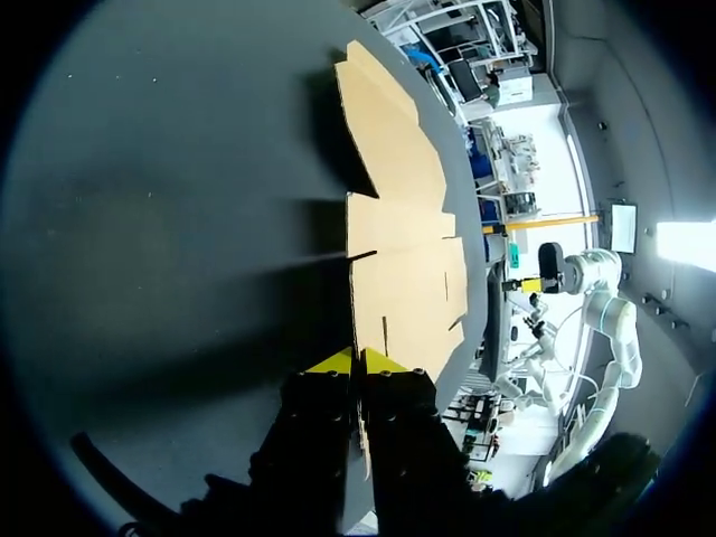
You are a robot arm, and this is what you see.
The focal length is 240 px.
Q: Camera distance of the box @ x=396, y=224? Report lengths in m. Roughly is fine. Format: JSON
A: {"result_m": 0.17}
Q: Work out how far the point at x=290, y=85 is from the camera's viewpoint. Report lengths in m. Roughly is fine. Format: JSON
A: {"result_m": 0.13}
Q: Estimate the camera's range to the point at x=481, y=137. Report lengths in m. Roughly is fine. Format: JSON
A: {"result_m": 3.63}
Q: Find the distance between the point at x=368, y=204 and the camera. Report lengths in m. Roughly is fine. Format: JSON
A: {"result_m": 0.14}
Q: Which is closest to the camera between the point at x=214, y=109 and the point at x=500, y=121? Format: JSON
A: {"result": "point at x=214, y=109"}
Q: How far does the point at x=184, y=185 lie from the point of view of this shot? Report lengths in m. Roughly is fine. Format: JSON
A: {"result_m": 0.08}
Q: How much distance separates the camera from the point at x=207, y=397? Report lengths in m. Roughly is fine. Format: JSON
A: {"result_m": 0.08}
